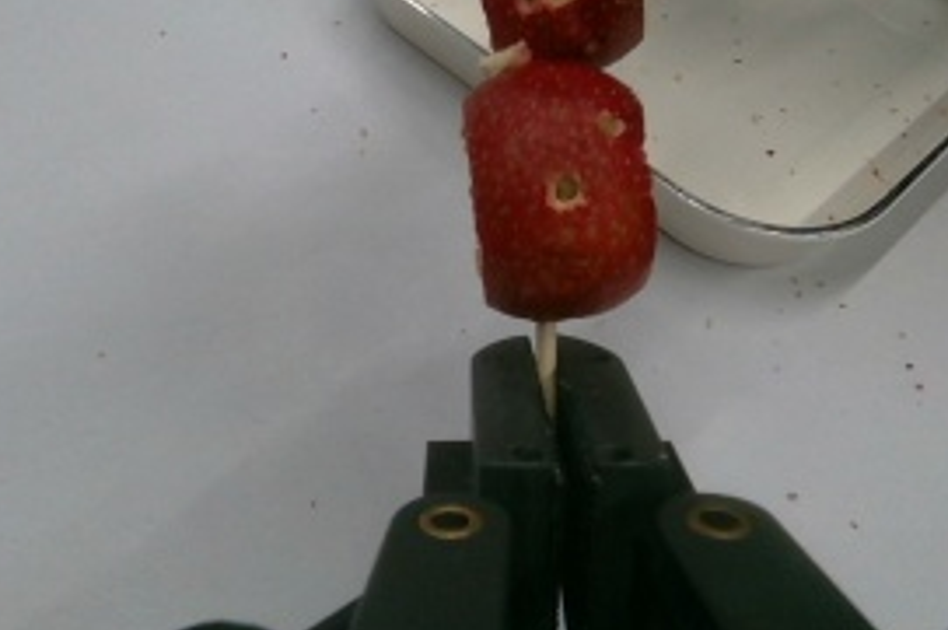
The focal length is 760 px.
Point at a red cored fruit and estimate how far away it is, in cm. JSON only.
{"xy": [550, 117], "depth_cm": 8.1}
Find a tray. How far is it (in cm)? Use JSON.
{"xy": [834, 68], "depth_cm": 19.9}
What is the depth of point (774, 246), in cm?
14.9
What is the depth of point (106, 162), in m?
0.168
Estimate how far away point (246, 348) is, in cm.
14.5
